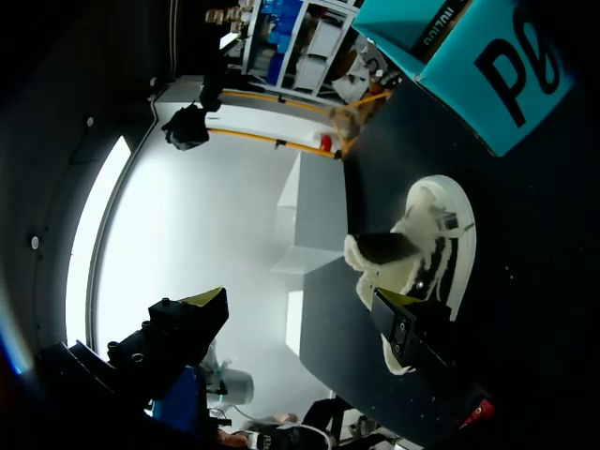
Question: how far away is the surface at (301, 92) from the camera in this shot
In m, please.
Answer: Close to 1.97 m.

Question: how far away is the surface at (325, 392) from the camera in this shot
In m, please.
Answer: Close to 1.39 m.

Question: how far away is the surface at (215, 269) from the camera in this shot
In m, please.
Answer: Close to 1.53 m.

